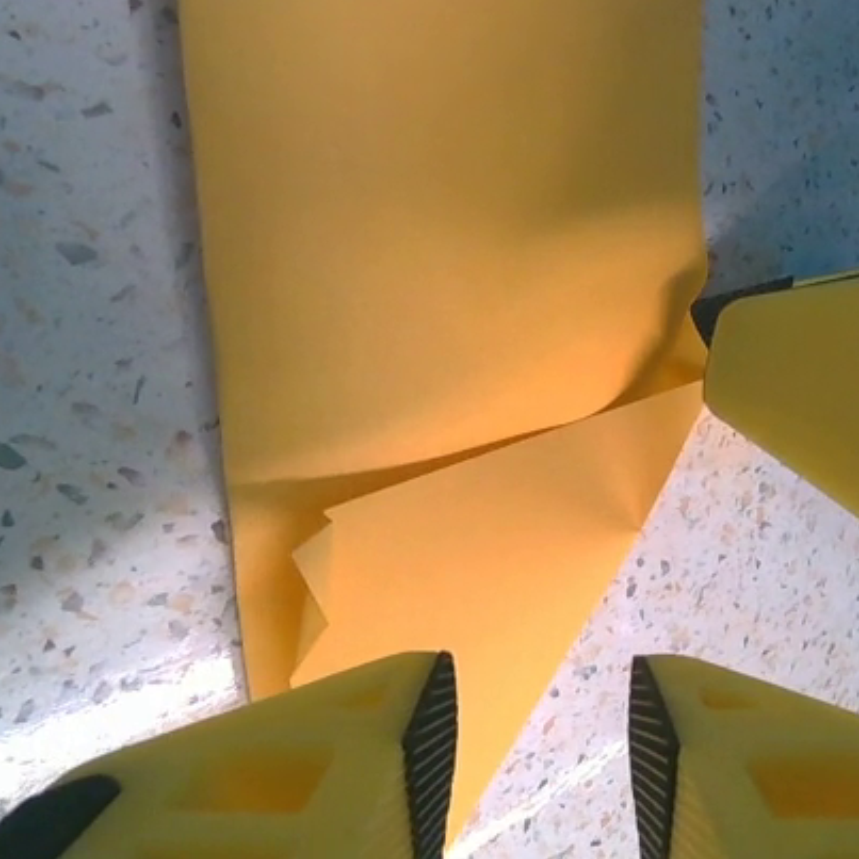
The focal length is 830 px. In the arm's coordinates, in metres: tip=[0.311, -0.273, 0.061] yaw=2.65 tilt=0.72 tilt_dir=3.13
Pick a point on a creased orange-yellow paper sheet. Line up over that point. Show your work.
Creased orange-yellow paper sheet: at (442, 71)
Where the gripper would land: (359, 569)
Gap right in the image ≈ 0.016 m
Gap up in the image ≈ 0.076 m
Image right, in the arm's axes = (cos(yaw), sin(yaw)) = (cos(2.65), sin(2.65)) = (-0.882, 0.472)
Image up, in the arm's axes = (-sin(yaw), cos(yaw)) = (-0.472, -0.882)
Move = gap right * image right + gap up * image up = 0.016 * (-0.882, 0.472) + 0.076 * (-0.472, -0.882) = (-0.050, -0.059) m
Target = tip + move = (0.311, -0.273) + (-0.050, -0.059) = (0.261, -0.332) m
Length of the move = sqrt((-0.050)^2 + (-0.059)^2) = 0.077 m
Lined up before the move (within 0.02 m)? 0.077 >= 0.02, so no
